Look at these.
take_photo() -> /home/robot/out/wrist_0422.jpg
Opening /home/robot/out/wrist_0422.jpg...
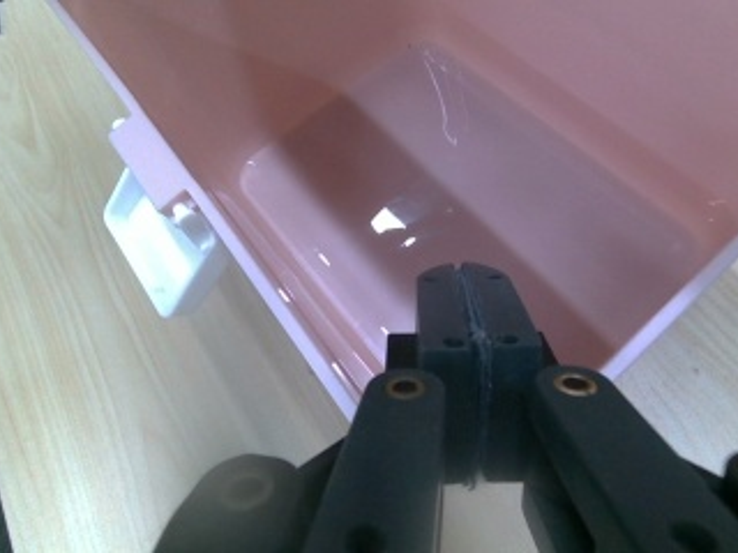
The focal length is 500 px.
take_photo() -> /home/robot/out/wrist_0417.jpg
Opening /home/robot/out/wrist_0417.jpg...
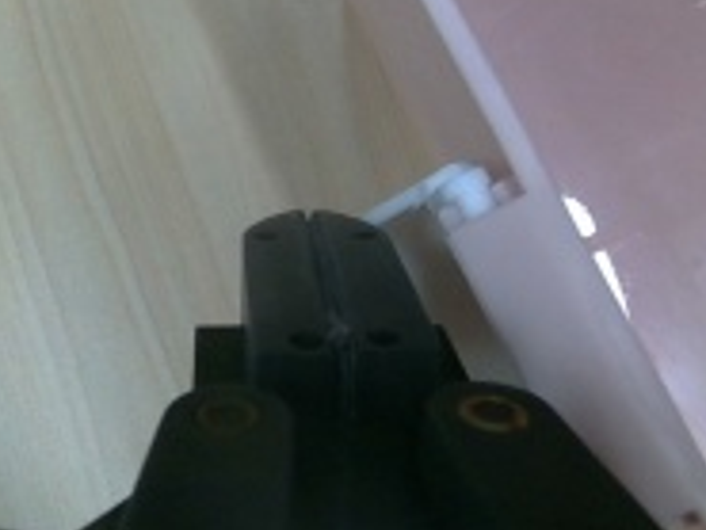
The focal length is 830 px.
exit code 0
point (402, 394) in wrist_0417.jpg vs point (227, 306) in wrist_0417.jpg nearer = Point (402, 394) in wrist_0417.jpg.
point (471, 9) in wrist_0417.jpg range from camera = 20.7 cm.
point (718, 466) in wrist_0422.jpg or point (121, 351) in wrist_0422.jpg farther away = Point (121, 351) in wrist_0422.jpg.
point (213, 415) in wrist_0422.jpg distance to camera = 23.6 cm.
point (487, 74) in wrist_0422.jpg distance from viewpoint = 27.1 cm.
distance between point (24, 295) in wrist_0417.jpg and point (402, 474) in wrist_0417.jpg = 16.4 cm.
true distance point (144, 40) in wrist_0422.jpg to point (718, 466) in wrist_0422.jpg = 28.4 cm.
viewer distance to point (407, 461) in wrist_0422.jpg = 5.7 cm.
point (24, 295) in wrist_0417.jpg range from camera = 21.8 cm.
